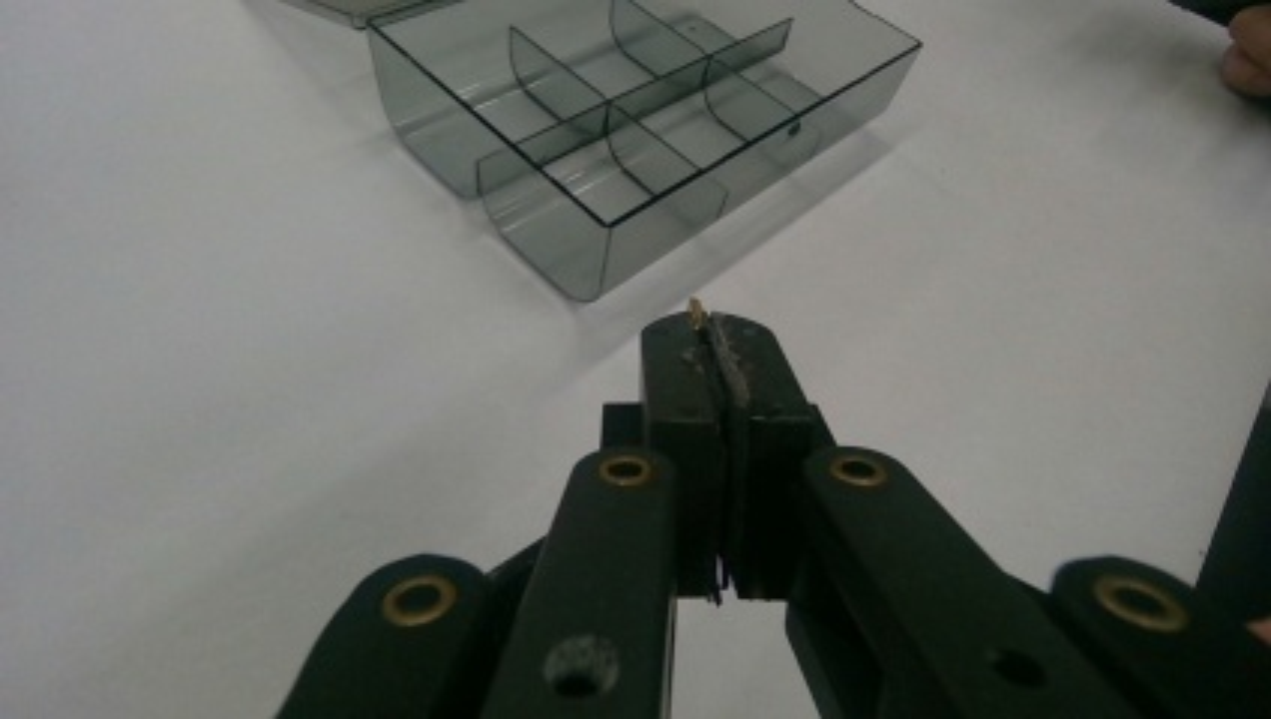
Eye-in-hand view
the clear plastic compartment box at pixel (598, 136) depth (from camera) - 255 mm
